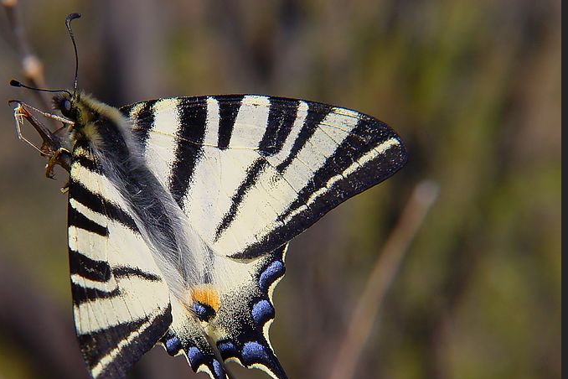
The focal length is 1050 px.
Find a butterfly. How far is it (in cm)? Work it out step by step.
Pixel: (195, 219)
Opposite edges: (74, 316), (343, 108)
Apparent size = sqrt((343 - 74)**2 + (316 - 108)**2) = 340 px
Real size ~ 4.7 cm
Depth = focal length * real size / apparent size = 1050 * 4.7 / 340 = 14.5 cm
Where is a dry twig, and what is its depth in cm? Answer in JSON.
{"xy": [364, 327], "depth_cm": 16.3}
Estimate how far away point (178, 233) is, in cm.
14.9
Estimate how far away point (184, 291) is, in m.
0.147
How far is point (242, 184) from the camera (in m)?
0.147
